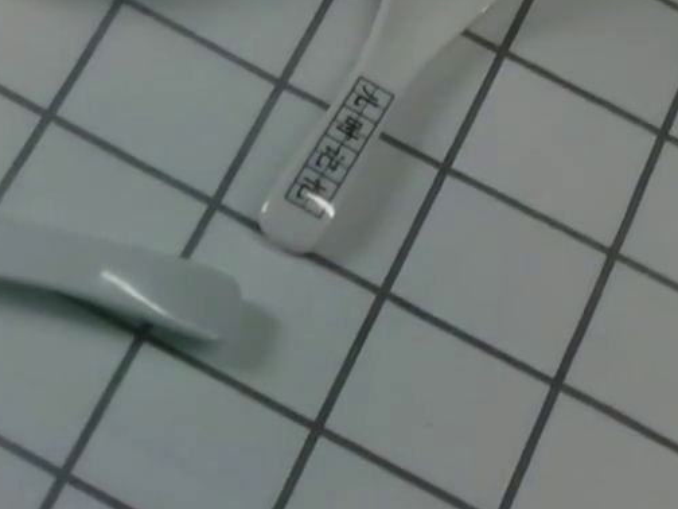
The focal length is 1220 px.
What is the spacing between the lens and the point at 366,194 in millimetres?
316

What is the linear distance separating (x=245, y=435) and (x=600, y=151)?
12.4 cm

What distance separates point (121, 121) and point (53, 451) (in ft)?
0.285

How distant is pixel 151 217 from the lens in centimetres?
29.9

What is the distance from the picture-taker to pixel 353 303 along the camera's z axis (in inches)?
11.97

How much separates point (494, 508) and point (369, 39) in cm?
12.6

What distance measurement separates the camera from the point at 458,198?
32.2 cm

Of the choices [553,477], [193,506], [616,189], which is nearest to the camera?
[193,506]

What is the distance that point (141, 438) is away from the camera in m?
0.278

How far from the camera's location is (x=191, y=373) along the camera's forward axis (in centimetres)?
28.7

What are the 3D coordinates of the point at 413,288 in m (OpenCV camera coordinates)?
(0.018, 0.009, 0.310)

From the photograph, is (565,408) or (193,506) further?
(565,408)

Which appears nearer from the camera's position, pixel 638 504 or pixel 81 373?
pixel 81 373

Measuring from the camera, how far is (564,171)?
0.333 metres

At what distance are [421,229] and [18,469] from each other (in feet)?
0.388

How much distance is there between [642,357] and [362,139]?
0.088m

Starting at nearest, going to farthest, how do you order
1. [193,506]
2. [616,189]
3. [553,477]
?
1. [193,506]
2. [553,477]
3. [616,189]

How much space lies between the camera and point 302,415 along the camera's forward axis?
11.42 inches

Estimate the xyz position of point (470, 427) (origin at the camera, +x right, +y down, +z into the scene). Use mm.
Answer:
(31, 42, 300)

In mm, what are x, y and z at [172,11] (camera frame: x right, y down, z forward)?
(-43, -63, 322)

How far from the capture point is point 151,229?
298 millimetres

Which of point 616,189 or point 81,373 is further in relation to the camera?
point 616,189
